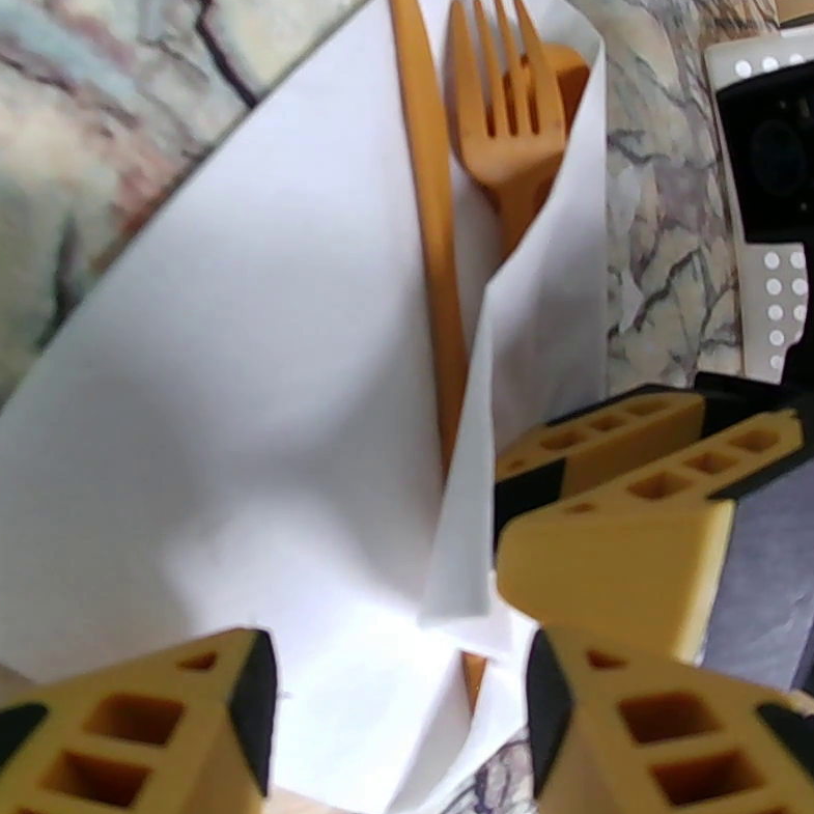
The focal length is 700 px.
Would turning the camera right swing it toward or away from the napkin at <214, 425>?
away from
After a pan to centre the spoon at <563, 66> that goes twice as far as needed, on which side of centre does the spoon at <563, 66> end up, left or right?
left
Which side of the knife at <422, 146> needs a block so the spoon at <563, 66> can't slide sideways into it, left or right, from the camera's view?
right
